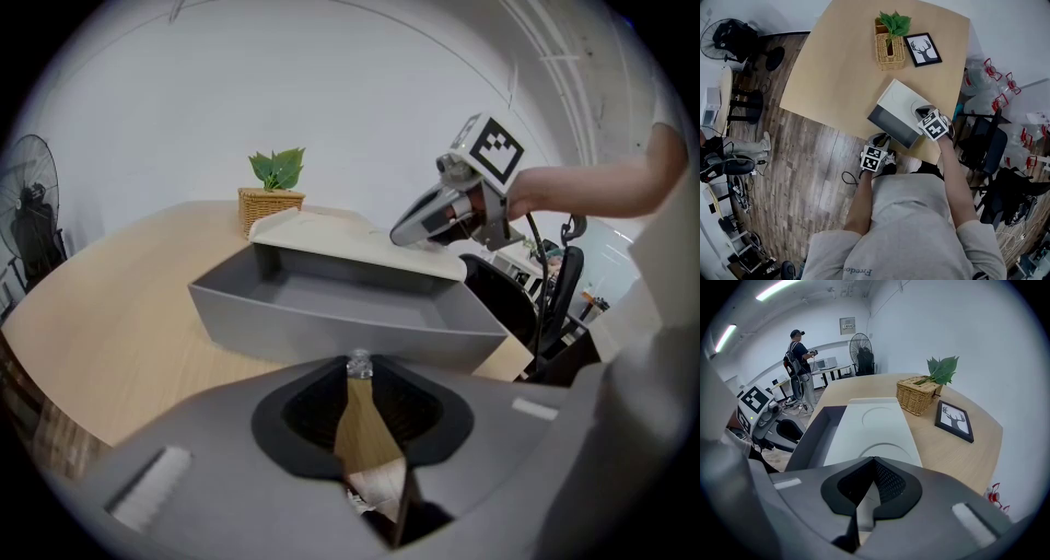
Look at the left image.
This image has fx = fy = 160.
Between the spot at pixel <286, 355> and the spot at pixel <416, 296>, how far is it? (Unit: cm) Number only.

17.9

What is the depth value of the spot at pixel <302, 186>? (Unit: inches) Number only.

31.7

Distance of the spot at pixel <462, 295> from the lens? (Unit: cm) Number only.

15.6

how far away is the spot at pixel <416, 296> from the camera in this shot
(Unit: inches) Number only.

8.7

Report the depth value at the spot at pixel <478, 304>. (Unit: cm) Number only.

13.4

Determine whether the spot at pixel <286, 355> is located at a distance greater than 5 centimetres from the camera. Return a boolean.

True

